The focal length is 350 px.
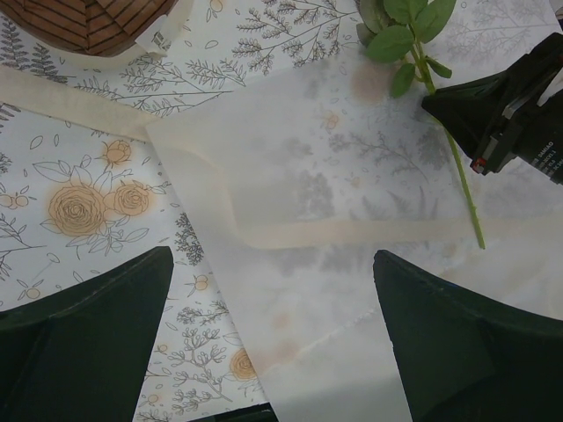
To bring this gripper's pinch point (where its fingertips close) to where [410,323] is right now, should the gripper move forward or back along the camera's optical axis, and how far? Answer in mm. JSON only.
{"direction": "back", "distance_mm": 41}

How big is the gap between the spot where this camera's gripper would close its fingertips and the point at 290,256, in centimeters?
19.5

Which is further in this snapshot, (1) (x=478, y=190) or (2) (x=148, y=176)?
(1) (x=478, y=190)

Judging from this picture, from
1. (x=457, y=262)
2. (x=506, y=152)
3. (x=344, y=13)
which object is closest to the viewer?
(x=506, y=152)

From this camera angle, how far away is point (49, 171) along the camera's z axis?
25.9cm

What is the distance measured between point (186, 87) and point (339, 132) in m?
0.14

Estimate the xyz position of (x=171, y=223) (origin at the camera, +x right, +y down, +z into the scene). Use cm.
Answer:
(-8.9, 0.8, 29.8)

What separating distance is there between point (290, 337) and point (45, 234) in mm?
247

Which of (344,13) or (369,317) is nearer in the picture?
(344,13)

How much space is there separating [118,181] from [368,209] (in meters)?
0.24

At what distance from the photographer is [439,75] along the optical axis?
0.33m

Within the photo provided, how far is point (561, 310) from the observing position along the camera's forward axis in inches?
20.10

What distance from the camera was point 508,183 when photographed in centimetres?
41.5

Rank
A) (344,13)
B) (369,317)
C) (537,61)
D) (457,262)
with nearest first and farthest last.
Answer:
(537,61) → (344,13) → (369,317) → (457,262)

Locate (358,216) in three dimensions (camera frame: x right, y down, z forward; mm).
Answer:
(87, 3, 357)

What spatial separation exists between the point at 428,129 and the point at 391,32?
0.11 m

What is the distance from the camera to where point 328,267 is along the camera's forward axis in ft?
1.18

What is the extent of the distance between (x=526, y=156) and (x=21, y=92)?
1.227 ft

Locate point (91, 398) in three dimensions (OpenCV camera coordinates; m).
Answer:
(-0.046, 0.046, 0.086)

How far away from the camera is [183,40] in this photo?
268 mm

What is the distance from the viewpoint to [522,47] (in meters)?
0.38

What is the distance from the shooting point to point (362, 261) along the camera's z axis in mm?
371

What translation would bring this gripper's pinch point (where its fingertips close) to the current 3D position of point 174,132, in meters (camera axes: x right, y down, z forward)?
(-0.080, -0.085, 0.131)

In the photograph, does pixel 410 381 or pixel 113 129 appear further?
pixel 113 129

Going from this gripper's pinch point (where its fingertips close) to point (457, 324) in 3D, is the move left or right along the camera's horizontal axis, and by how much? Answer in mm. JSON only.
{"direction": "right", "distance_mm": 45}

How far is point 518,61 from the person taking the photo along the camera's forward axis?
0.23m

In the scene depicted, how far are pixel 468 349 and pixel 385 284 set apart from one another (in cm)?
5.7
